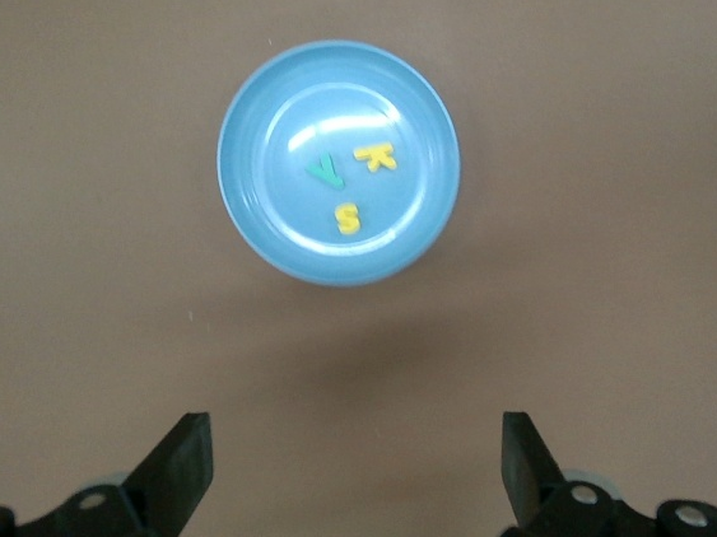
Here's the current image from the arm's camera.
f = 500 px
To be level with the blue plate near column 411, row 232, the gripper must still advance 0.267 m.
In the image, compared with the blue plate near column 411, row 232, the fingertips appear lower.
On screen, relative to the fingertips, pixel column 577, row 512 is lower.
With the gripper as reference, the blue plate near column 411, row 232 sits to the right.
